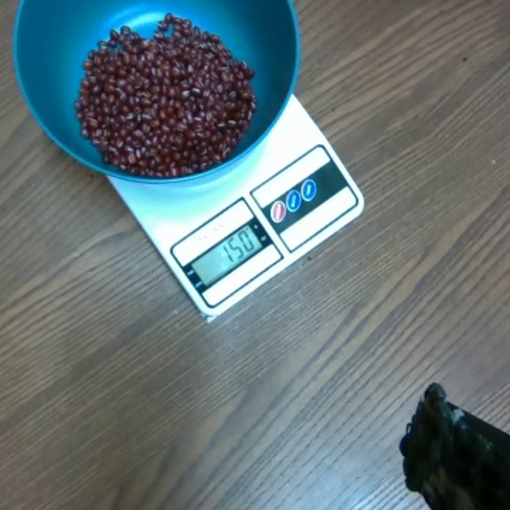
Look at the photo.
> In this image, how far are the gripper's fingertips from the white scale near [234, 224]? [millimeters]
approximately 258 millimeters
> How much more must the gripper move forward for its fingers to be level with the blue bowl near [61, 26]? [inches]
approximately 10.5 inches
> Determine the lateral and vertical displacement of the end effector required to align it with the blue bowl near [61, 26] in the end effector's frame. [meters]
left by 0.092 meters, up by 0.076 meters
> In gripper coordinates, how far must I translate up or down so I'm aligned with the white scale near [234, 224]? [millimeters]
down by 58 millimeters
